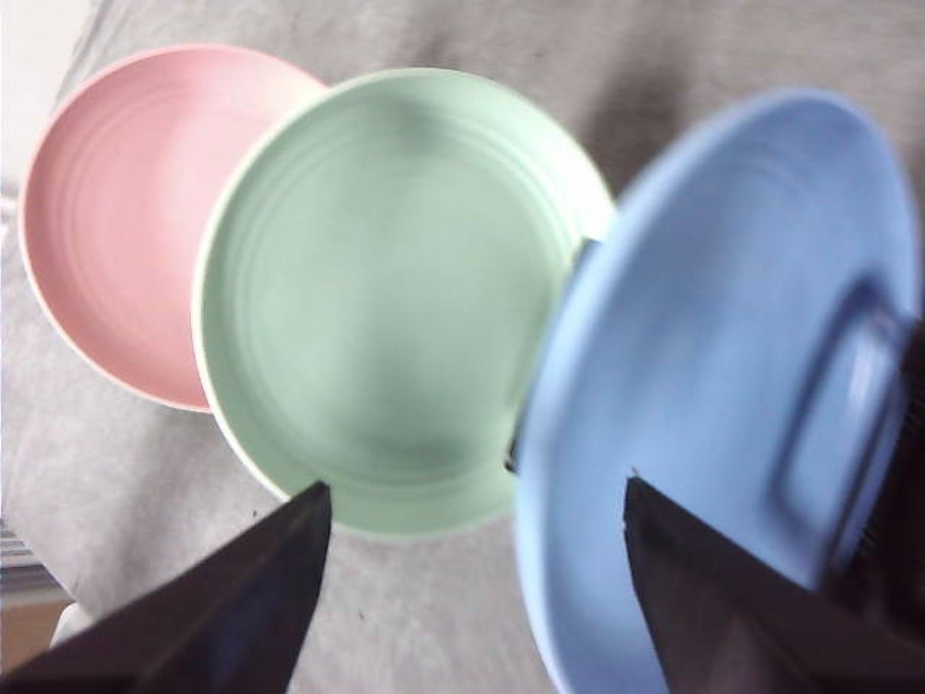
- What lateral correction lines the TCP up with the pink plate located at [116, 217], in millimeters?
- 199 mm left
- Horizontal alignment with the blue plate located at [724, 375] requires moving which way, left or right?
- right
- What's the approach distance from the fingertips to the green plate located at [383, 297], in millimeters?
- 177 mm
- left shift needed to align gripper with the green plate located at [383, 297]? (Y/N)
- Y
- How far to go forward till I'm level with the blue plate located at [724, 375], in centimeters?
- 9.8 cm
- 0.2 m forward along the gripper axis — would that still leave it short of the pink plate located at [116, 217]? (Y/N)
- Y
